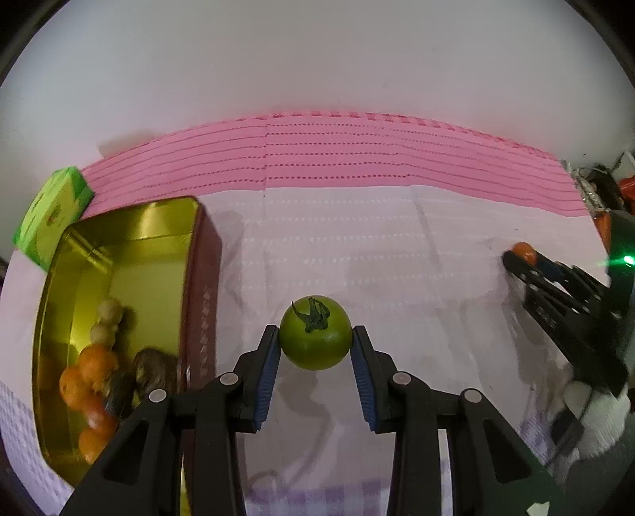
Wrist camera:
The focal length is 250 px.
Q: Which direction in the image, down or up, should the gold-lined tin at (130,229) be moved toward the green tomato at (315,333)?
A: down
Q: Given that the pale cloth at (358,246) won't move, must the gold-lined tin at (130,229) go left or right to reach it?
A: right
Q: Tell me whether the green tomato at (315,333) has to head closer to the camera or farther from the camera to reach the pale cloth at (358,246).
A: farther
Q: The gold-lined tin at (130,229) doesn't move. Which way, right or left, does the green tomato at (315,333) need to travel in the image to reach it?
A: left
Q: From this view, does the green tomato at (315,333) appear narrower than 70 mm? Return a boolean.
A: true
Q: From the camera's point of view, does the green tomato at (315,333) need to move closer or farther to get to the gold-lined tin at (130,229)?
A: farther
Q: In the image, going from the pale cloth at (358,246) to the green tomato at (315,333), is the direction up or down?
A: down
